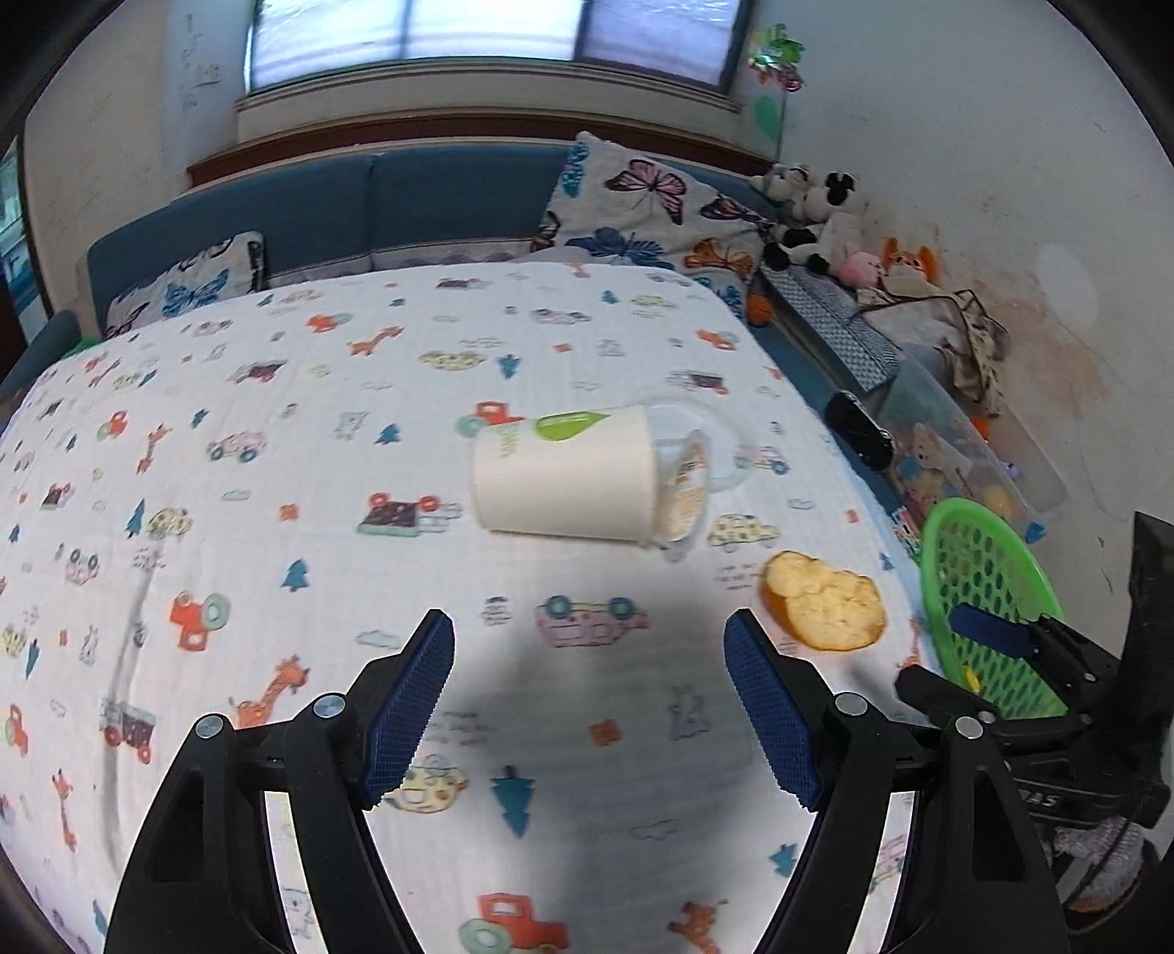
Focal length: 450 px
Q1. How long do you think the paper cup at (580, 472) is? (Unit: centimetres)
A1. Approx. 8.4 centimetres.

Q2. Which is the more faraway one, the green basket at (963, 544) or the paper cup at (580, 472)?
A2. The green basket.

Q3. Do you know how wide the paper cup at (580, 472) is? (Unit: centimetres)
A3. Approx. 5.8 centimetres.

